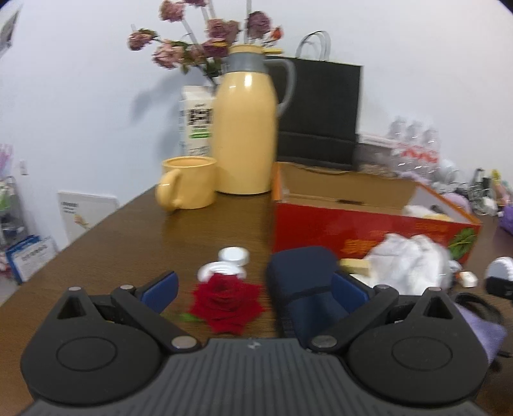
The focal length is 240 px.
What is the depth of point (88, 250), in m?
0.26
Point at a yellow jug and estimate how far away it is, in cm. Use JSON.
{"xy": [248, 110], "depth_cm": 41.6}
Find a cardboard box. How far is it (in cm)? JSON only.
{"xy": [346, 212], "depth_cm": 25.0}
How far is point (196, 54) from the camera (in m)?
0.49
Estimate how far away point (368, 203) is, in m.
0.47
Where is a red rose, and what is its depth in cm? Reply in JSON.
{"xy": [227, 302], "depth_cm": 16.8}
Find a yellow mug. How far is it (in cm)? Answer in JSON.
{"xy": [186, 185], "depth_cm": 37.9}
